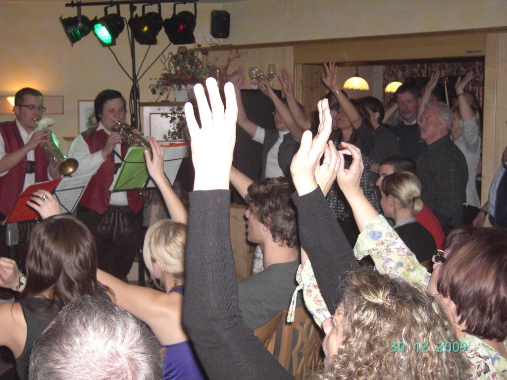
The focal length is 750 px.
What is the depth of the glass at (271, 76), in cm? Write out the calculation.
Edges: (272, 63), (272, 86)
Real span ~ 18.2 cm
Span in pixels = 86 - 63 = 23 px
Distance = focal length * real span / span in pixels = 750 * 18.2 / 23 = 593.5 cm
